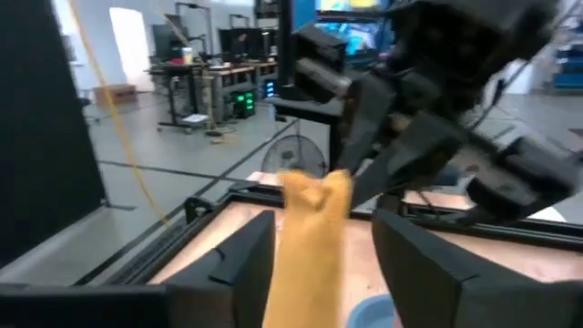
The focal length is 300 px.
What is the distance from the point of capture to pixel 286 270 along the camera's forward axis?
0.514ft

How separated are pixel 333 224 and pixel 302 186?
3.5cm

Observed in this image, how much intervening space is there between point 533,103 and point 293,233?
626.2cm

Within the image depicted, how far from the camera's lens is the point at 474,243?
1.794ft

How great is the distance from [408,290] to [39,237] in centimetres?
253.2

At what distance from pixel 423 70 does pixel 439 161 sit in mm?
56

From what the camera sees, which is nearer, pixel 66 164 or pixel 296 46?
pixel 296 46

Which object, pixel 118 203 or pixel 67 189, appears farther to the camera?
pixel 118 203

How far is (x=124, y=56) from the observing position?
4877 mm

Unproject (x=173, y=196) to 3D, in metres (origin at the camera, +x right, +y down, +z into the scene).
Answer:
(-1.071, 0.262, 2.617)

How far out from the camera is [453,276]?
0.200ft

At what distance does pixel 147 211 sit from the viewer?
2.38 meters

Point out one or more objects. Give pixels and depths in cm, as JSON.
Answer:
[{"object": "cloth", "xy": [309, 239], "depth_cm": 14.9}]

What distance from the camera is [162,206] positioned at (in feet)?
8.03

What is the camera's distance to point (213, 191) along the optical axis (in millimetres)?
2671

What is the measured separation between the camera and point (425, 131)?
0.16m

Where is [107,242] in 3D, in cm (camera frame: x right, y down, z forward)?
(-127.4, 51.8, 199.2)

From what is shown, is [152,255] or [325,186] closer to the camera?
[325,186]
